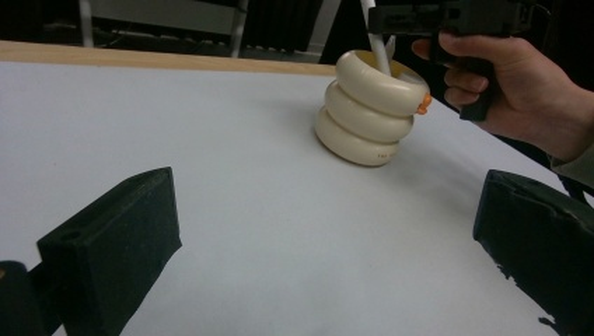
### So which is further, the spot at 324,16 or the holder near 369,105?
The spot at 324,16.

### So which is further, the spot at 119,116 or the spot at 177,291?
The spot at 119,116.

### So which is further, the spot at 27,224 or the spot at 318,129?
The spot at 318,129.

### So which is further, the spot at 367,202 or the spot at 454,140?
The spot at 454,140.

